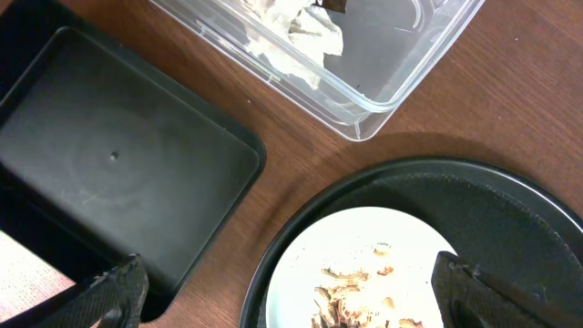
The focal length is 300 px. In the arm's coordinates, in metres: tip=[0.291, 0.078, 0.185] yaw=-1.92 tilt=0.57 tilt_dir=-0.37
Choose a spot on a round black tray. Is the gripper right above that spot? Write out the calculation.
Round black tray: pixel (511, 229)
Spot straight below the gripper: (289, 223)
Gap right in the picture ~ 0.218 m
Gap up in the picture ~ -0.006 m
Picture right, in the arm's axes = (cos(yaw), sin(yaw)) = (cos(-1.92), sin(-1.92)) = (-0.342, -0.940)
Picture up, in the arm's axes = (-sin(yaw), cos(yaw)) = (0.940, -0.342)
Move = gap right * picture right + gap up * picture up = 0.218 * (-0.342, -0.940) + (-0.006) * (0.940, -0.342) = (-0.080, -0.203) m
Target = tip + move = (0.291, 0.078) + (-0.080, -0.203) = (0.211, -0.125) m
Length of the move = sqrt((-0.080)**2 + (-0.203)**2) = 0.218 m
Lined up (within 0.02 m)? 0.218 >= 0.02, so no
